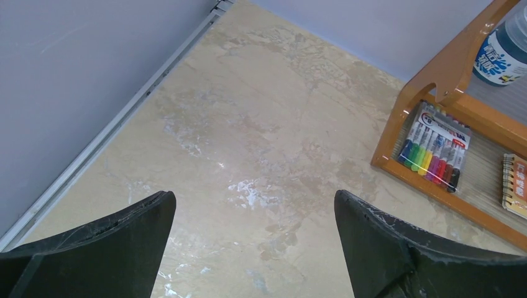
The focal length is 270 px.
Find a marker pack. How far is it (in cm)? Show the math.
Pixel: (436, 143)
Opposite edges: (407, 134), (464, 158)
Size in the image = √((464 − 407)² + (158 − 134)²) = 62 px
True size ≈ 10.2 cm
Depth = focal length × true size ÷ size in the image = 270 × 10.2 ÷ 62 = 44.4 cm
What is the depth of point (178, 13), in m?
0.473
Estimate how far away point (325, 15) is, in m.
0.500
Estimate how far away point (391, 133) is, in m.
0.427
